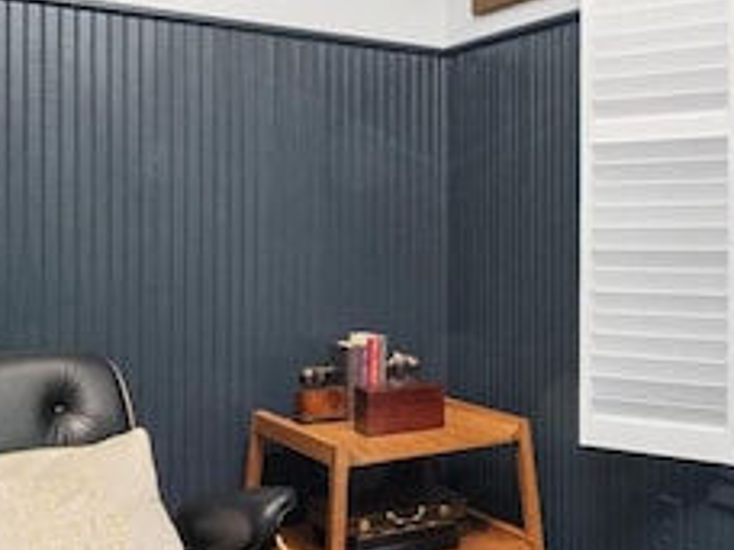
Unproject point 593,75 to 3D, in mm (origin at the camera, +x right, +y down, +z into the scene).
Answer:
(586, -513, 2521)

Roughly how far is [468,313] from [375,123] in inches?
27.8

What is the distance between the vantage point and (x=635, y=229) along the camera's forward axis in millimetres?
2443

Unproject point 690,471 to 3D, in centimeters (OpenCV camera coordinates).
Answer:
(83, 50, 247)

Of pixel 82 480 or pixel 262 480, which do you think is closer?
pixel 82 480

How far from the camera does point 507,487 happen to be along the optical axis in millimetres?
3116

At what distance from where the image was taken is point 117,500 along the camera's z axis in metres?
2.35

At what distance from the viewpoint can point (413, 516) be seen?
115 inches

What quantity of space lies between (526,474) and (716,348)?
2.62 ft

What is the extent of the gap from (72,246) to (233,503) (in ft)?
3.20

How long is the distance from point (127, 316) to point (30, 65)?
740 millimetres

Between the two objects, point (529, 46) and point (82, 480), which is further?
point (529, 46)

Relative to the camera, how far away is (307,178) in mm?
3337

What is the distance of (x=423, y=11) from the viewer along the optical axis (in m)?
3.50

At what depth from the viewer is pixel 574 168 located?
9.34 ft

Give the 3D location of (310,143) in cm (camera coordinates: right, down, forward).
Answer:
(-16, -42, 334)

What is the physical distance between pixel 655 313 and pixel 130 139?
162 centimetres

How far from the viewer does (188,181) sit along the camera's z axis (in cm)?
318

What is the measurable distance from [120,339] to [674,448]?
163 centimetres

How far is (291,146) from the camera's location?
10.9 feet
